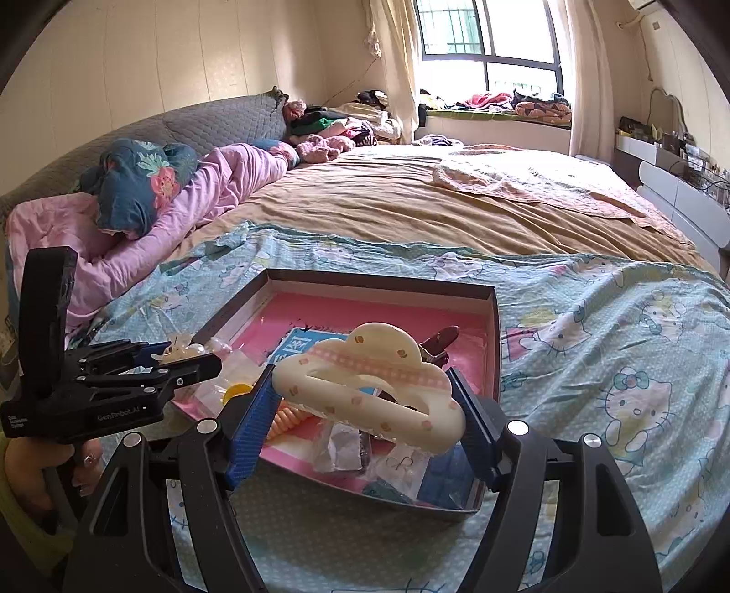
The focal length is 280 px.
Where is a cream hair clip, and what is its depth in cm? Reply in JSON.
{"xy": [320, 382], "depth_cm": 10.1}
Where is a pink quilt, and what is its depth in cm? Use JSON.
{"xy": [224, 190], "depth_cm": 86.5}
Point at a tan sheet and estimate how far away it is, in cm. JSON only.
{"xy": [378, 192], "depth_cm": 73.7}
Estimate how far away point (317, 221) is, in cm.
61.4
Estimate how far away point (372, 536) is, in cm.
13.8
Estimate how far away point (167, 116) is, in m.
1.08
